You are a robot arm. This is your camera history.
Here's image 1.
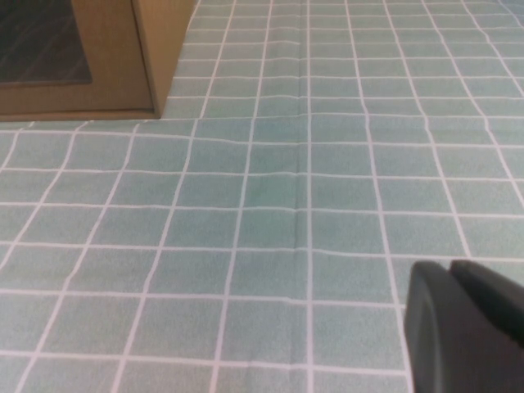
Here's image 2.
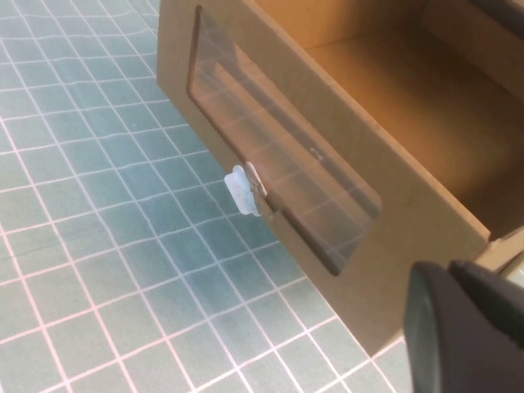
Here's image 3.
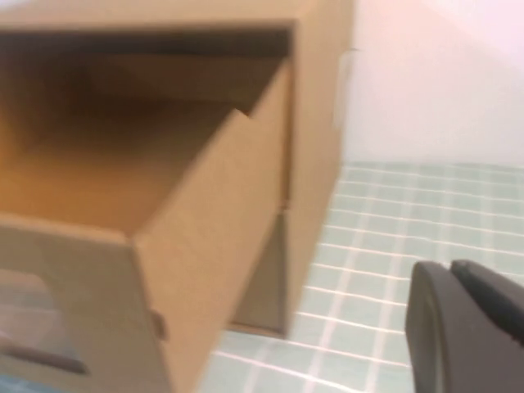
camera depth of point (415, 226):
593mm
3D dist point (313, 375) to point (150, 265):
267mm
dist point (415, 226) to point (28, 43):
462mm
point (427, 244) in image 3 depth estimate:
561mm
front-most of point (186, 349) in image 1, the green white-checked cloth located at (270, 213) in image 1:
Point (186, 349) in image 1
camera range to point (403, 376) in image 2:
437mm
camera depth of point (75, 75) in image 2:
594mm
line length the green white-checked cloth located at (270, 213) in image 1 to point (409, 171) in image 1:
106mm
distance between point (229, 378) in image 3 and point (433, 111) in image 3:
456mm
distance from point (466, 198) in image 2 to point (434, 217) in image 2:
214mm
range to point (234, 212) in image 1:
330mm
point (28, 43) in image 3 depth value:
481mm
